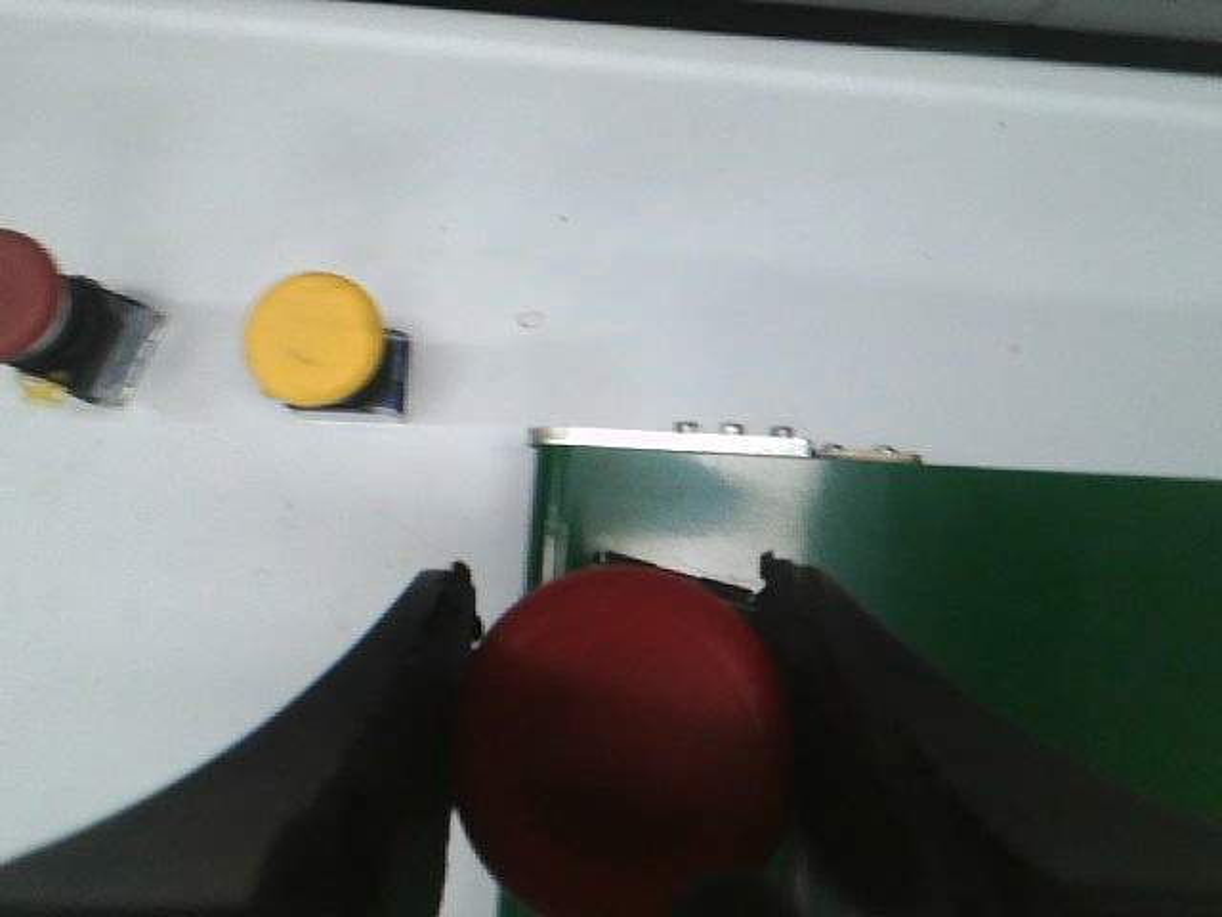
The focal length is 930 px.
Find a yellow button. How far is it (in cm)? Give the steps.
Pixel: (316, 335)
Opposite edges: (248, 361), (378, 318)
Size in the image = sqrt((378 - 248)^2 + (361 - 318)^2) = 137 px
True size ≈ 3.7 cm
Depth = focal length * true size / size in the image = 930 * 3.7 / 137 = 25.1 cm
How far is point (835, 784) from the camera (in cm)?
9.4
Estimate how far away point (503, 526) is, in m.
0.327
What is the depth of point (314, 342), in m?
0.258
